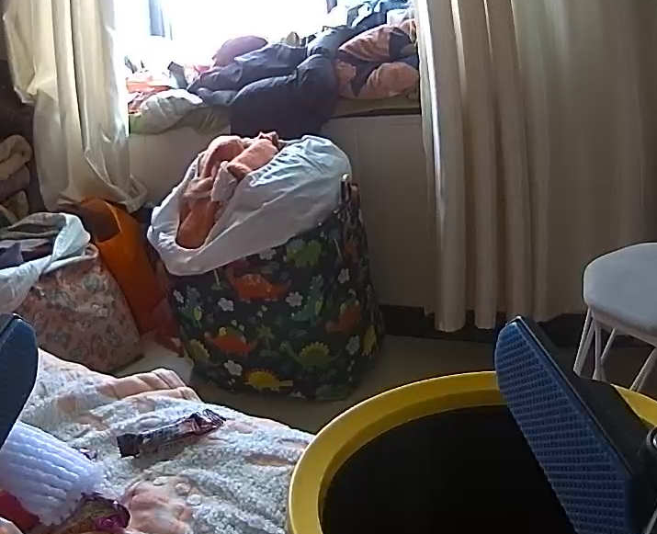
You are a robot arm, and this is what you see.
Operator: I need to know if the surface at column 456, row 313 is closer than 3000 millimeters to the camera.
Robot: yes
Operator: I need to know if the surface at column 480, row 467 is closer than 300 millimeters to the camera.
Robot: no
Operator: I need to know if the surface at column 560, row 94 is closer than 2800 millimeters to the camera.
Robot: yes
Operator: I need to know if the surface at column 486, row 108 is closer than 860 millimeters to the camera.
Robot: no
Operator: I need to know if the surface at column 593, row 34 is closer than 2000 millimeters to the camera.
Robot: yes
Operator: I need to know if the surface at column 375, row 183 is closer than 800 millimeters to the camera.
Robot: no
